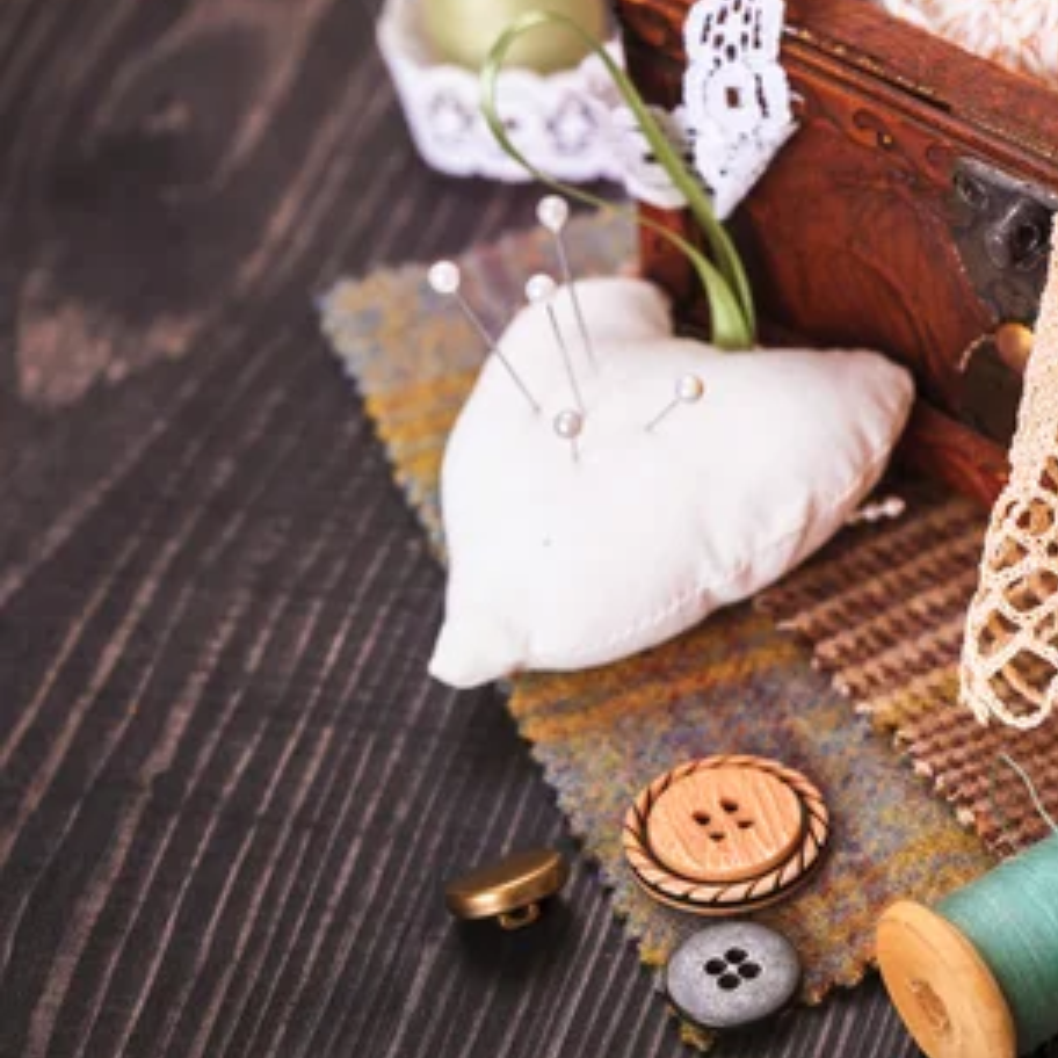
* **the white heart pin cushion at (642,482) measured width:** 8.4 centimetres
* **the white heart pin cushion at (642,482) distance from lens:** 73.7 centimetres
